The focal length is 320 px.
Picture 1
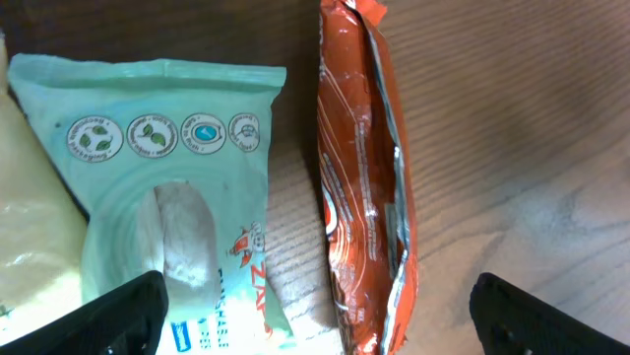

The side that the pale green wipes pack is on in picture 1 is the left.
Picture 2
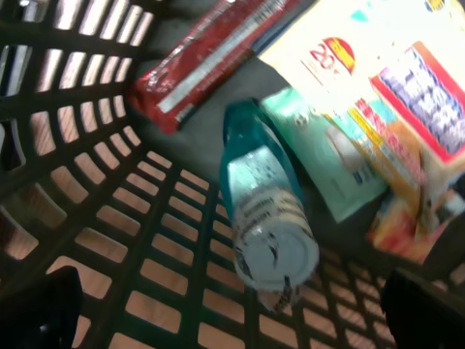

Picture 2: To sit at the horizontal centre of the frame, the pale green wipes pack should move left.
